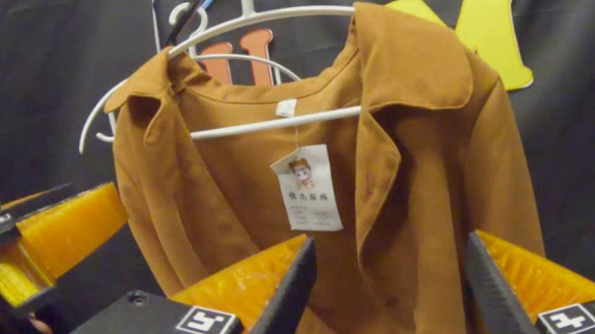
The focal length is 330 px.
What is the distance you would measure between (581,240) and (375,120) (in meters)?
0.97

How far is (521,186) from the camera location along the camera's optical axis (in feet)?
0.66

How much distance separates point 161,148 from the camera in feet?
0.86

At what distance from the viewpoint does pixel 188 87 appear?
0.972 ft

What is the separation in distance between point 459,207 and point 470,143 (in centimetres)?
5.6

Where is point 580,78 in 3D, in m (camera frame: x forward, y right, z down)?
(0.525, 0.658, -0.214)

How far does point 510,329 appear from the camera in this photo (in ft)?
0.23

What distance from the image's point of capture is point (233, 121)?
0.950ft

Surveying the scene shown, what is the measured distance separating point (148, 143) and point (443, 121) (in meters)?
0.23

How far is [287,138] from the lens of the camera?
0.884ft

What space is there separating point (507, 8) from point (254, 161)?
68.6 cm

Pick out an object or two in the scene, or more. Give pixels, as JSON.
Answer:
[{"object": "jacket", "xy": [398, 174]}]

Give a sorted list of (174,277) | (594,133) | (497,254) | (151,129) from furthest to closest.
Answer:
(594,133) > (174,277) > (151,129) > (497,254)

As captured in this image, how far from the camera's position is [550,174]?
25.97 inches

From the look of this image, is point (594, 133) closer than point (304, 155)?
No

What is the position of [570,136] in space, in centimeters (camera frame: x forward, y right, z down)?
(59.9, 66.8, -5.7)

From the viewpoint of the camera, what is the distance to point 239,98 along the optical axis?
29.4cm

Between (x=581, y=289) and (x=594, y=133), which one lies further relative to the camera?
(x=594, y=133)
